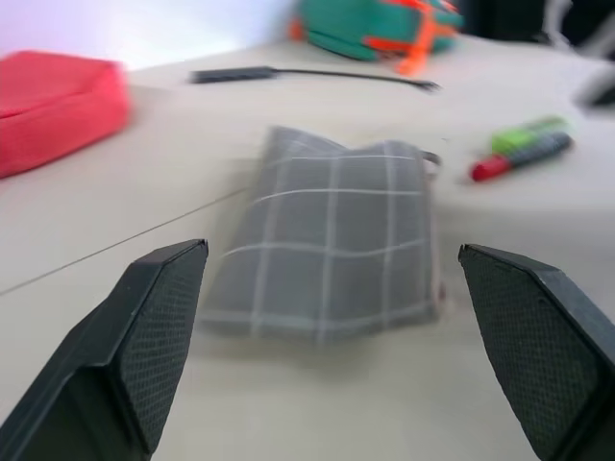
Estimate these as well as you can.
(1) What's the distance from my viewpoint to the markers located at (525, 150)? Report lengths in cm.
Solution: 32.2 cm
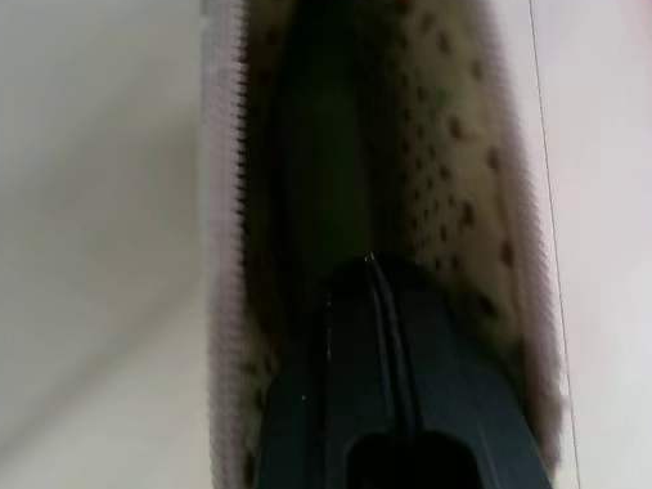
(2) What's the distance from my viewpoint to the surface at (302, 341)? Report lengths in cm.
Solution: 6.6 cm
